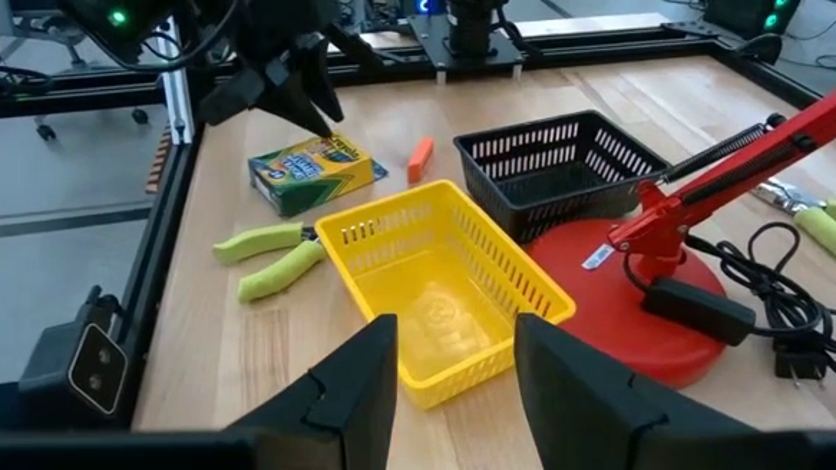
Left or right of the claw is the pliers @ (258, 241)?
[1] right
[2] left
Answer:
2
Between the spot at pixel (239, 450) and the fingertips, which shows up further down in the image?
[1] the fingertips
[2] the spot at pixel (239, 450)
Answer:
2
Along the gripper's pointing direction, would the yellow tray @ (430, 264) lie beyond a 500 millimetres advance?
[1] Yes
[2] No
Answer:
2
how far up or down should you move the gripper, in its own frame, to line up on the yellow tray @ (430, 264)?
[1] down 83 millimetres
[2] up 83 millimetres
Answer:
1
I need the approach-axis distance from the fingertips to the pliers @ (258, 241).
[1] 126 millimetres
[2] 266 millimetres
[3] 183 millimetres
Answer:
2
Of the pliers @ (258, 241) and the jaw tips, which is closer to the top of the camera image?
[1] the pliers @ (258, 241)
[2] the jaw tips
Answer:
1
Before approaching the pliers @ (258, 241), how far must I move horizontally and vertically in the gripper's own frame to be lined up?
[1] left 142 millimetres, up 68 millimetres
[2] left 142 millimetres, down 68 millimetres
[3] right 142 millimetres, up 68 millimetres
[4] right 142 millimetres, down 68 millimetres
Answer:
2
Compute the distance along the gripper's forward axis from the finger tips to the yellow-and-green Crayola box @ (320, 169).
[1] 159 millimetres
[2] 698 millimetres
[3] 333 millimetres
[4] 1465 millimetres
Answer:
3
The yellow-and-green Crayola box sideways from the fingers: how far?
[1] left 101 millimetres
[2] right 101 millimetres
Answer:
1
